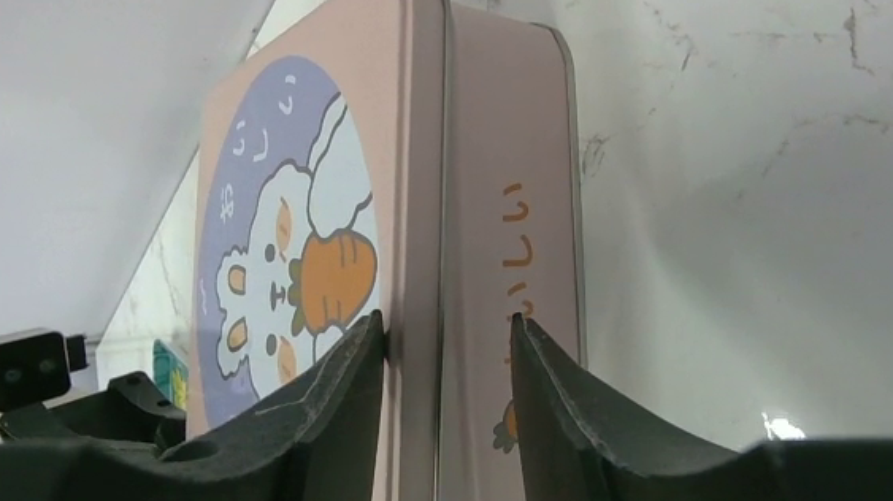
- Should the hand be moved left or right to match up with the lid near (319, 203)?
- left
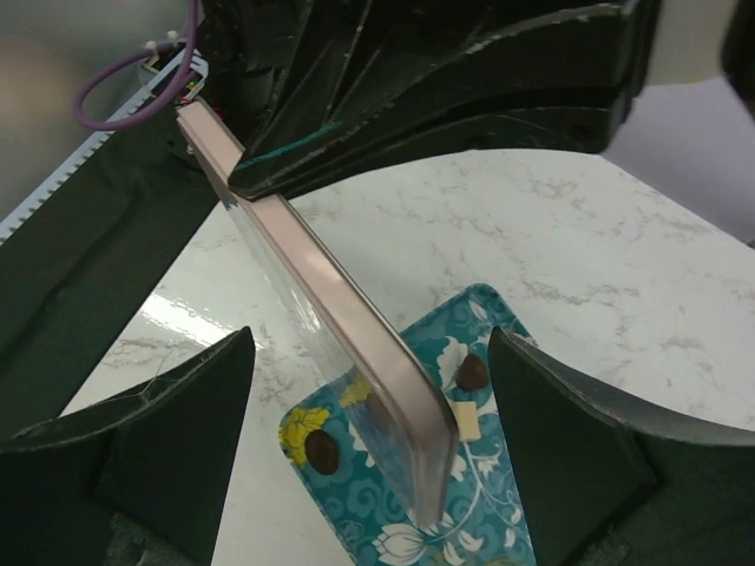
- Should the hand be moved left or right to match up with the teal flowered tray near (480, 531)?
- right
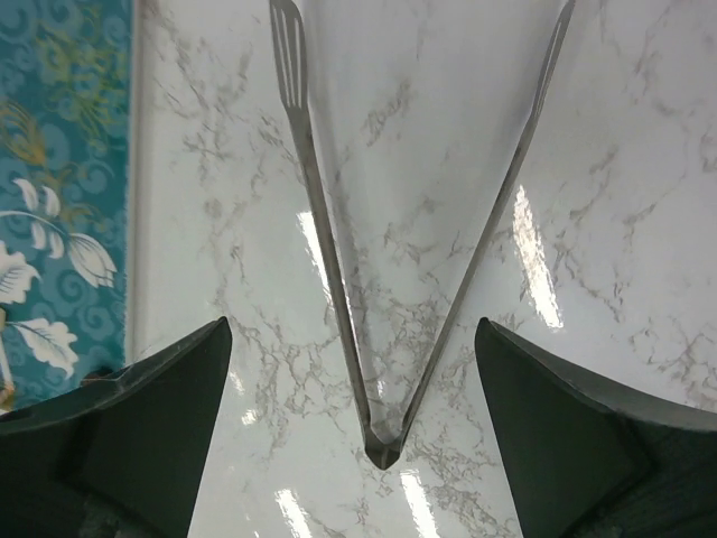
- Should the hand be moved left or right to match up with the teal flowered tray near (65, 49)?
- left
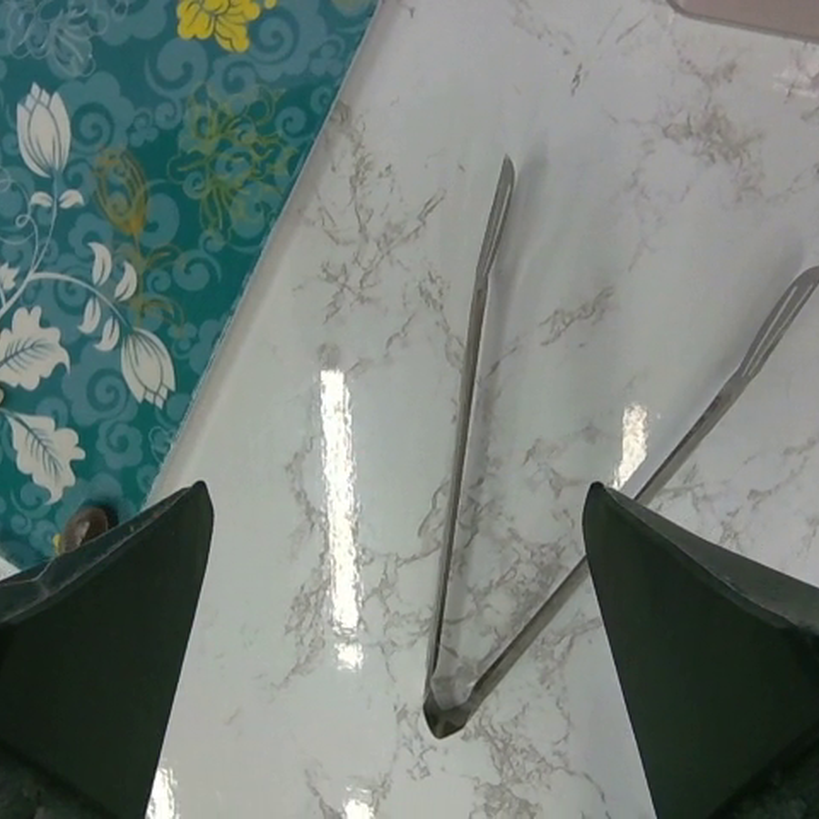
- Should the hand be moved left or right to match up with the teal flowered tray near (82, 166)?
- left
